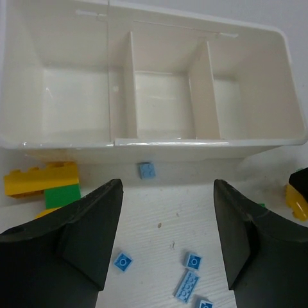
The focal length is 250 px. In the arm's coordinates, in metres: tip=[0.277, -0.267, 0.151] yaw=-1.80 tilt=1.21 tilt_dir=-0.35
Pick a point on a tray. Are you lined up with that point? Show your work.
Tray: pixel (148, 141)
Where the gripper would land if it went straight down: (138, 208)
Error right in the image ≈ -0.005 m, after correcting for the viewing angle (in raw pixels, the point is right of the landing spot)
Error up in the image ≈ 0.045 m
Image right, in the arm's axes = (cos(yaw), sin(yaw)) = (cos(-1.80), sin(-1.80)) = (-0.227, -0.974)
Image up, in the arm's axes = (-sin(yaw), cos(yaw)) = (0.974, -0.227)
Move = error right × image right + error up × image up = -0.005 × (-0.227, -0.974) + 0.045 × (0.974, -0.227) = (0.045, -0.005) m
Goal = tip + move = (0.277, -0.267) + (0.045, -0.005) = (0.322, -0.272) m
Distance to move = √(0.045² + (-0.005)²) = 0.045 m
Lined up (within 0.02 m)? 0.045 ≥ 0.02, so no
